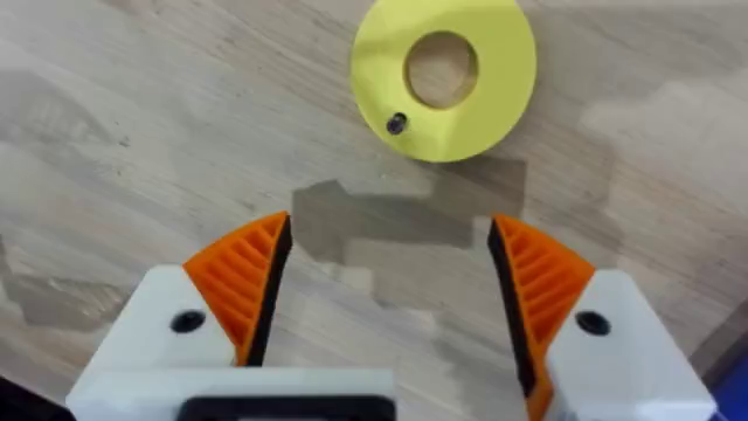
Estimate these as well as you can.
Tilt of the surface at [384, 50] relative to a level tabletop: 1 degree
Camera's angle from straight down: 21 degrees
